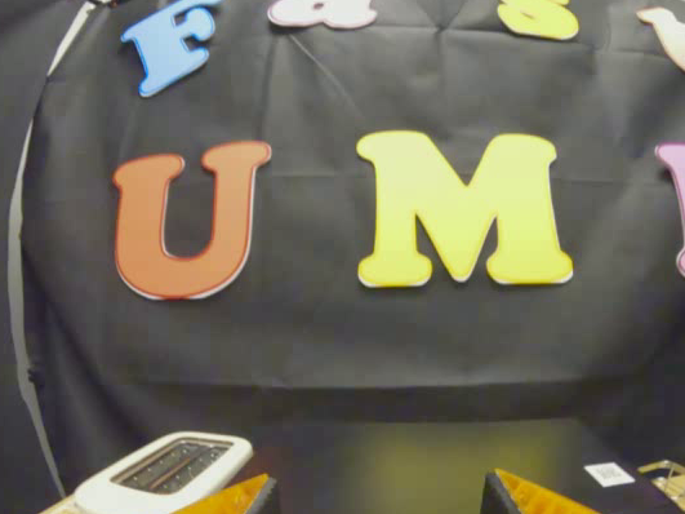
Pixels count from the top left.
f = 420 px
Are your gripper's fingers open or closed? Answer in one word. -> Open
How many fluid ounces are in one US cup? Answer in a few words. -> 8 fluid ounces
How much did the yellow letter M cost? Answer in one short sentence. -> I can't tell the price of the yellow letter M from a photo.
Would you say the spot at (148, 410) is behind the spot at (163, 481), depth-wise, from the camera's view? Reply YES or NO. -> YES
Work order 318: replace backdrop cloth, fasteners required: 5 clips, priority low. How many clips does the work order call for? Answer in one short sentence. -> The work order calls for 5 clips.
How long would a straight line from the spot at (440, 481) to the spot at (163, 481) be (m)? -> 0.248m
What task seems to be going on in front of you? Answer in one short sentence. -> No clear task is under way, as your gripper is just facing a black cloth with colourful letters on it.
